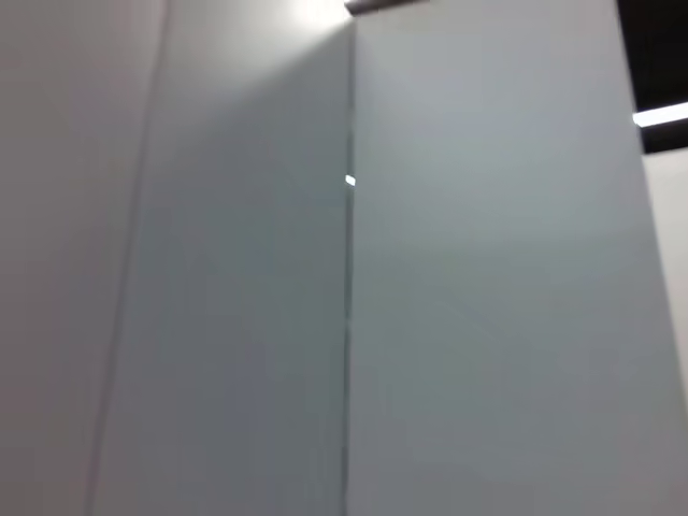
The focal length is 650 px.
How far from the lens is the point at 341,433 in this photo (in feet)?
2.739

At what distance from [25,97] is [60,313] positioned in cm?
16.8

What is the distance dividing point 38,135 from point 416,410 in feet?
1.725

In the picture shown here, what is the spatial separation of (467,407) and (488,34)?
0.546 m

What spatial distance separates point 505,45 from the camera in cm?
95.6

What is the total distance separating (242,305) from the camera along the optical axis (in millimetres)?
712

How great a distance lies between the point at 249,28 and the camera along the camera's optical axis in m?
0.799

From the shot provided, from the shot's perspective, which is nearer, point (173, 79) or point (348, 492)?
point (173, 79)

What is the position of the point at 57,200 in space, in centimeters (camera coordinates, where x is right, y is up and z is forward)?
(-22.2, 4.8, 52.4)

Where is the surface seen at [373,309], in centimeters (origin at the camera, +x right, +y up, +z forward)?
(4.9, -6.4, 87.6)

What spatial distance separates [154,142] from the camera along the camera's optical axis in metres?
0.627

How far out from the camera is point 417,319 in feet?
2.793

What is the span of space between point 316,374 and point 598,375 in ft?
1.083

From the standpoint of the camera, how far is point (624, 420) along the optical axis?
0.735m

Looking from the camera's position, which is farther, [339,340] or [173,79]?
[339,340]

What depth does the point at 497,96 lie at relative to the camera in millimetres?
932

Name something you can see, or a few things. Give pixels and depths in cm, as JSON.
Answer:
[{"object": "grey panelled wall", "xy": [344, 323], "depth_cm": 88.7}]
